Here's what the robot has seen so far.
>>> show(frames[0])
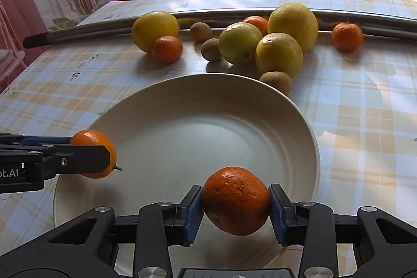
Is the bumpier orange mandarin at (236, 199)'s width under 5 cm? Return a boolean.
true
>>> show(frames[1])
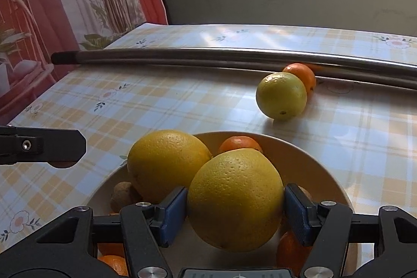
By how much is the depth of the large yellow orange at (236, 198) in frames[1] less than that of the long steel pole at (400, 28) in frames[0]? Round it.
17 cm
